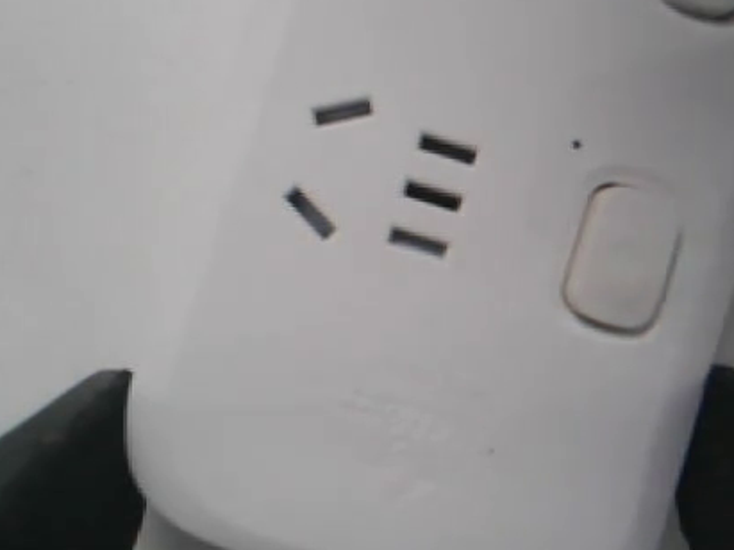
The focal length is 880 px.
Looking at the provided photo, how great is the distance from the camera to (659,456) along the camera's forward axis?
10.8 centimetres

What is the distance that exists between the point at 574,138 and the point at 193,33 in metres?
0.066

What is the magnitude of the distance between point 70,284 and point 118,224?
12 millimetres

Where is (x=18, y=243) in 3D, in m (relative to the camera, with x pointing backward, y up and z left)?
(-0.140, 0.005, 0.054)

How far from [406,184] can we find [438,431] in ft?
0.099

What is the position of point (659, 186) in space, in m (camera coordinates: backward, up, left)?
(-0.107, 0.011, -0.036)

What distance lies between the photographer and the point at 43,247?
14.0 cm

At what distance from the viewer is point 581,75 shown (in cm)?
10.7

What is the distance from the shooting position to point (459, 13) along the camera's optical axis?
107 millimetres

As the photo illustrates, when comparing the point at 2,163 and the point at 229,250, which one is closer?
the point at 229,250

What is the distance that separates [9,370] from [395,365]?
6.8 cm

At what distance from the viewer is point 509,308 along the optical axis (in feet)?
0.349

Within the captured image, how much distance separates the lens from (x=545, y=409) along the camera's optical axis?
10.7cm

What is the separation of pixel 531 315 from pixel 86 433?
0.177 feet

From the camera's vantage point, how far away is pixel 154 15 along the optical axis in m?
0.140

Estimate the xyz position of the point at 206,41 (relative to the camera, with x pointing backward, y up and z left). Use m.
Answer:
(-0.140, 0.037, 0.025)

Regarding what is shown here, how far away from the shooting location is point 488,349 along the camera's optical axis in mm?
106

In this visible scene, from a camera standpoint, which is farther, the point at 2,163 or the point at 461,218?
the point at 2,163

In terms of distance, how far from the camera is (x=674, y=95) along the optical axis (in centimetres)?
10.7

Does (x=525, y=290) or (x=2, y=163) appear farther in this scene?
(x=2, y=163)

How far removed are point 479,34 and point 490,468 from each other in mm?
53
